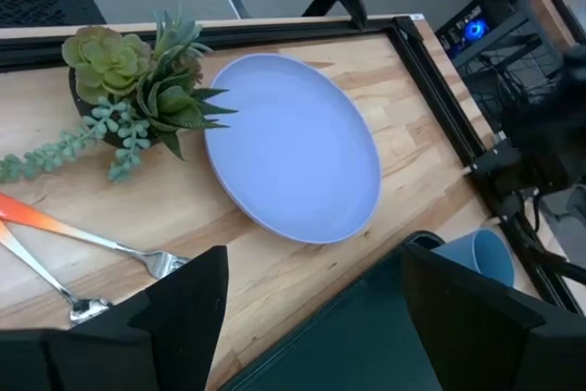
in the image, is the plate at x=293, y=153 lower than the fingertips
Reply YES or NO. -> NO
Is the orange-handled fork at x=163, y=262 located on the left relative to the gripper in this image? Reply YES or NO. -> YES
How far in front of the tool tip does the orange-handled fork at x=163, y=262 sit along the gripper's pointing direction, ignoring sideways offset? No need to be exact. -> 0.19 meters
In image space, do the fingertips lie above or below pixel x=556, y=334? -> Above
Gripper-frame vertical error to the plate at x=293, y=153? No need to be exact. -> Down 0.04 meters
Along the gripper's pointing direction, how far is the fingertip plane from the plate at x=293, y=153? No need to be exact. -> 0.35 meters
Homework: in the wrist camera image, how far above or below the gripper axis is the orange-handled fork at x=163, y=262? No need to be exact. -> Down 0.11 meters
